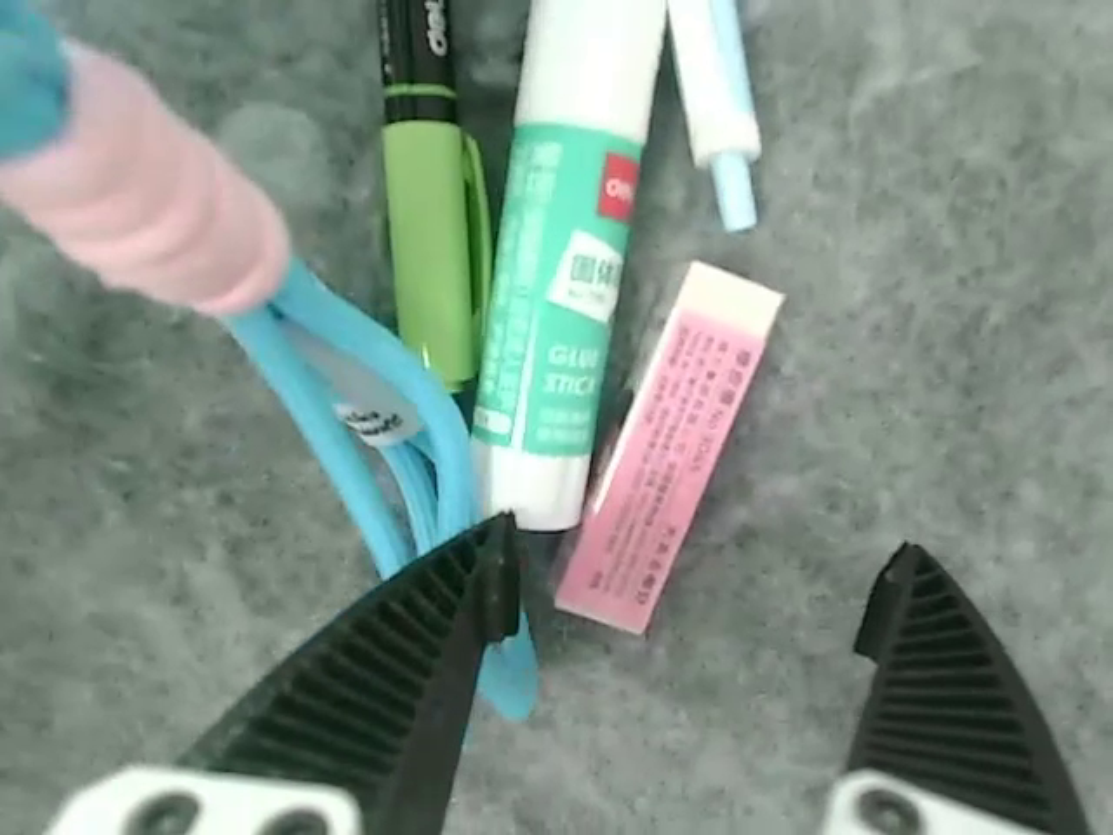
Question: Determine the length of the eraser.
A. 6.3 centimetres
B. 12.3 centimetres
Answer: A

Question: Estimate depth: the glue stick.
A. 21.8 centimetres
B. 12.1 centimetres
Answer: B

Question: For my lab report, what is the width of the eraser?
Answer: 1.7 centimetres

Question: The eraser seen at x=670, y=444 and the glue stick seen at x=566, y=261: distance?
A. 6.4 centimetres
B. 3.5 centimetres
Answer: B

